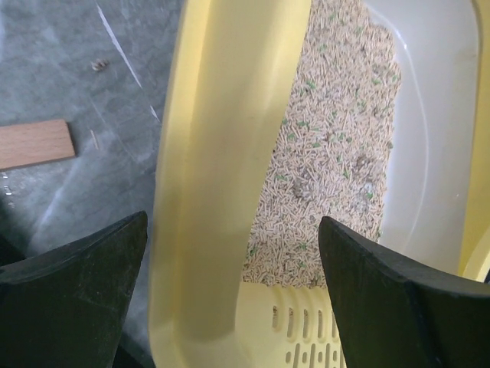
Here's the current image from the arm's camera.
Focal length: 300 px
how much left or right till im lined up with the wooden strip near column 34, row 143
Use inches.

Roughly 4.9in to the left for the wooden strip near column 34, row 143.

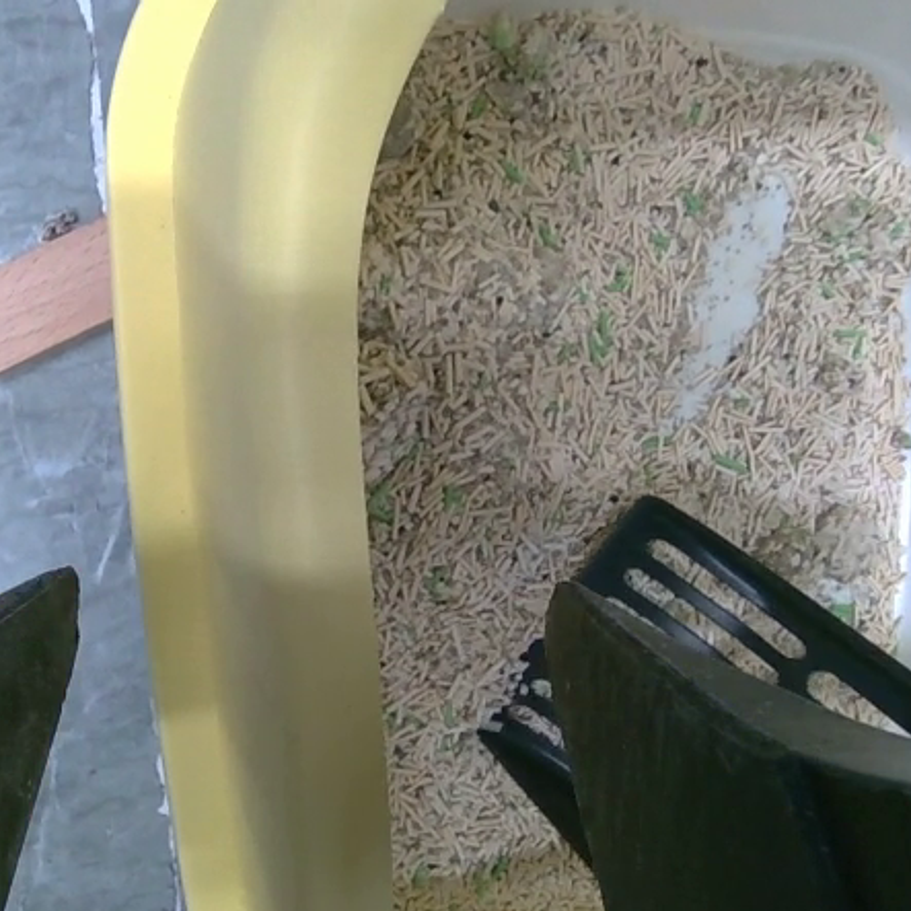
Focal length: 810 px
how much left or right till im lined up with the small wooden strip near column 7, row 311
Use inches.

Roughly 3.4in to the left for the small wooden strip near column 7, row 311.

